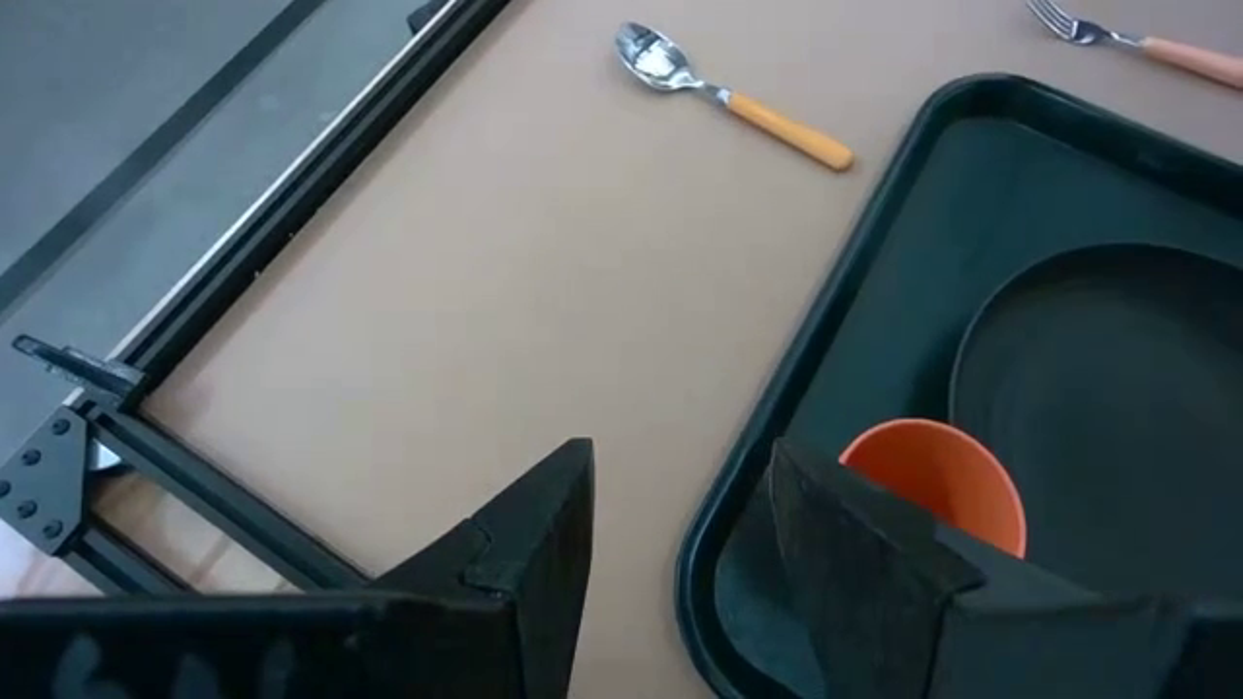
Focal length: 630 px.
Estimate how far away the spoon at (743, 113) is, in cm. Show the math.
Real span ≈ 18.7 cm
Endpoints: (617, 36), (836, 170)
Apparent span = sqrt((836 - 617)^2 + (170 - 36)^2) = 257 px
Depth = focal length * real span / apparent span = 630 * 18.7 / 257 = 45.8 cm
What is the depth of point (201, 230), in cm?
144.5
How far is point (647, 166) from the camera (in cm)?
42.9
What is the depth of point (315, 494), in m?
0.365
